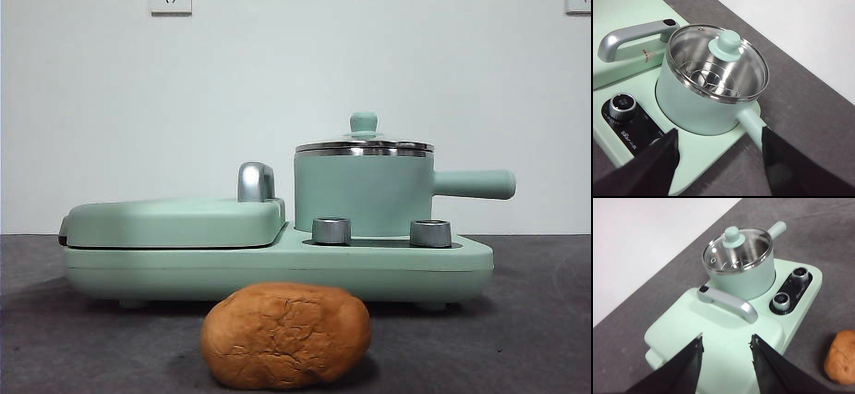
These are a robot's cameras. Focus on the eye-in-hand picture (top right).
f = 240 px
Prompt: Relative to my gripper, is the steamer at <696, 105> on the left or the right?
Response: left

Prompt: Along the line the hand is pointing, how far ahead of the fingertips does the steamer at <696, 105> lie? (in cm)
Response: 18.4

